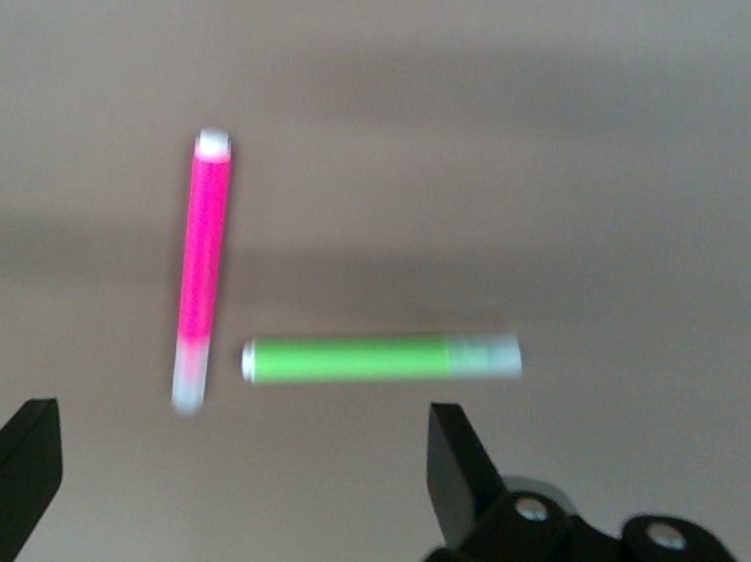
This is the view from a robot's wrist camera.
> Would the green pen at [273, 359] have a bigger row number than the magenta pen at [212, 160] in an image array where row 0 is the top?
Yes.
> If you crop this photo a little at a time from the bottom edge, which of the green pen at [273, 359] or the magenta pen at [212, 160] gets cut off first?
The green pen.
